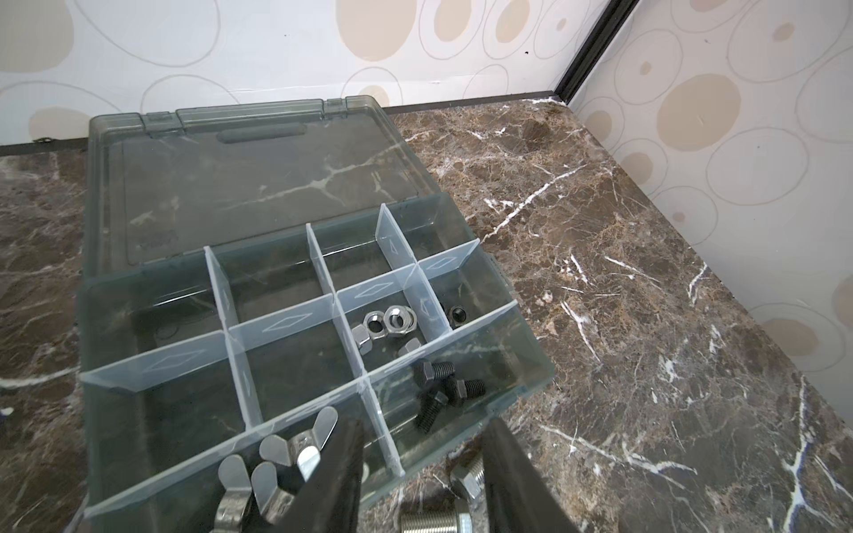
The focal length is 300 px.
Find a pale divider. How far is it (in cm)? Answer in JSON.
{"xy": [244, 383], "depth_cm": 19.6}
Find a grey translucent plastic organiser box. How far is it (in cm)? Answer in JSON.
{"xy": [202, 341], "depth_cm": 19.4}
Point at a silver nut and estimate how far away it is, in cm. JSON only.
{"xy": [362, 330], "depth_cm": 25.0}
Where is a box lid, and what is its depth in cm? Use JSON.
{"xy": [202, 176], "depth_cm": 30.8}
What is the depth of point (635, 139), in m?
0.56
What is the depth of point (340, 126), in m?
0.39
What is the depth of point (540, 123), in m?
0.52
